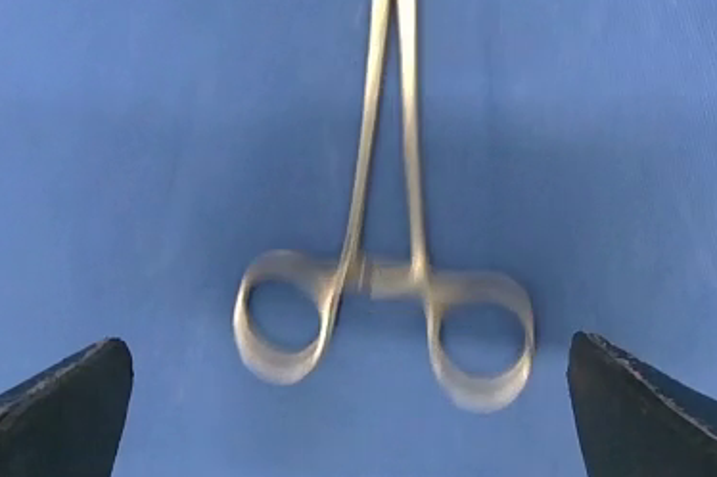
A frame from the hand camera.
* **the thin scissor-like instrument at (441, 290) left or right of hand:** right
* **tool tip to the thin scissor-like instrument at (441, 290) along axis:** 2.2 centimeters
